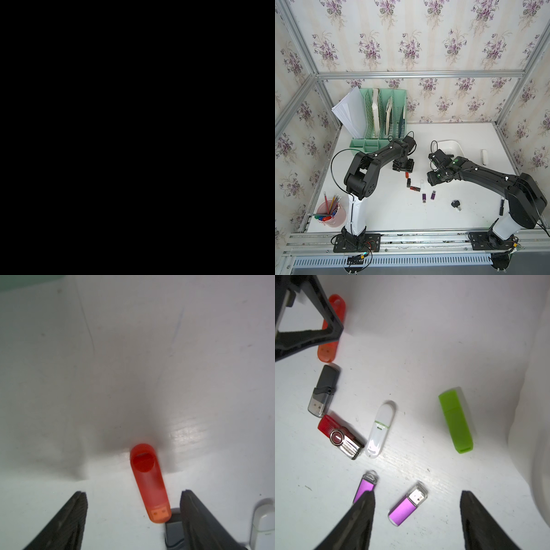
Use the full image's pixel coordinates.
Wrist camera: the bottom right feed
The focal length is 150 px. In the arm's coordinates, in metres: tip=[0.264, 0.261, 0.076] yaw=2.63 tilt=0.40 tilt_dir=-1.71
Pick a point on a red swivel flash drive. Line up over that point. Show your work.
Red swivel flash drive: at (338, 434)
Going straight down, the gripper lands at: (423, 456)
Error right in the picture ≈ -0.090 m
Error up in the picture ≈ 0.021 m
Picture right, in the arm's axes = (cos(yaw), sin(yaw)) = (cos(2.63), sin(2.63)) = (-0.872, 0.490)
Picture up, in the arm's axes = (-sin(yaw), cos(yaw)) = (-0.490, -0.872)
Move = error right * picture right + error up * picture up = -0.090 * (-0.872, 0.490) + 0.021 * (-0.490, -0.872) = (0.068, -0.062) m
Target = tip + move = (0.264, 0.261) + (0.068, -0.062) = (0.332, 0.199) m
Distance to move = sqrt(0.068^2 + (-0.062)^2) = 0.092 m
Already lined up (within 0.02 m)? 0.092 >= 0.02, so no
